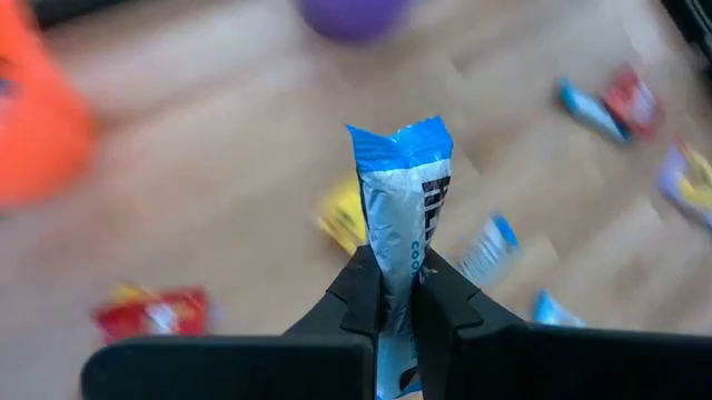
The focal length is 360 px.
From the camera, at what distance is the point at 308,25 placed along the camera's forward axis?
0.334m

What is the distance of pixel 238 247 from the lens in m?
0.288

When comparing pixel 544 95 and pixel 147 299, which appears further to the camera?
pixel 544 95

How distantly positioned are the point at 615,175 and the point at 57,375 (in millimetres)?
538

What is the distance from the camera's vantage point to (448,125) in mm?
355

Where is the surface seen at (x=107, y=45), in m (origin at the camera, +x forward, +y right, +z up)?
(0.288, -0.203, 0.128)

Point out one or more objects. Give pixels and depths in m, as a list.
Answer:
- slim blue-and-white candy bar (403, 200): 0.082 m

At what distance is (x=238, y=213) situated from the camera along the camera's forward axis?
292 mm

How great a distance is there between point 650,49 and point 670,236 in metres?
0.234

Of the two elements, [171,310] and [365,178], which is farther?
[171,310]

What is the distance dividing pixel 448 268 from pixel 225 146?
10.13 inches

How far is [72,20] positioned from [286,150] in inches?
7.65

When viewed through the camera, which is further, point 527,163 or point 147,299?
point 527,163

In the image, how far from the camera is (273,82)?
31.7 cm

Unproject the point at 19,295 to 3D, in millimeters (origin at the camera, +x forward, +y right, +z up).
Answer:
(247, -235, -64)

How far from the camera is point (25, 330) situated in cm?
24.4

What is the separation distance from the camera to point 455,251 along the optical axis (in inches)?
13.16

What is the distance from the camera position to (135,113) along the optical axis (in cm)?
28.5
